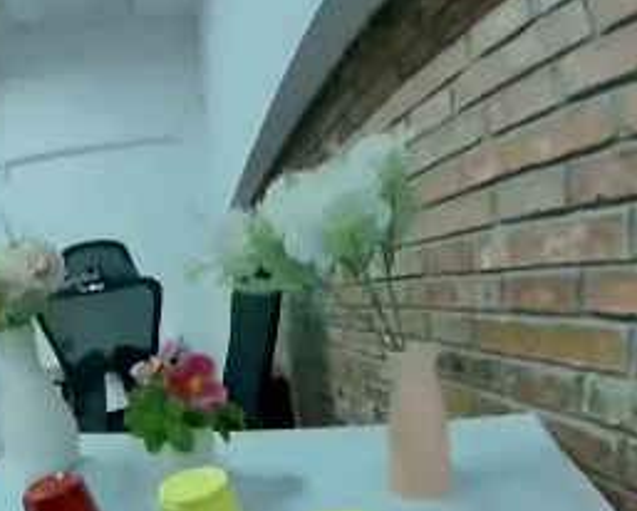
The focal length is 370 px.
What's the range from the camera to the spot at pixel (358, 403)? 37.5 inches.
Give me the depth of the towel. I don't see any towel in this image.
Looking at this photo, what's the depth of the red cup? 7.4 inches.
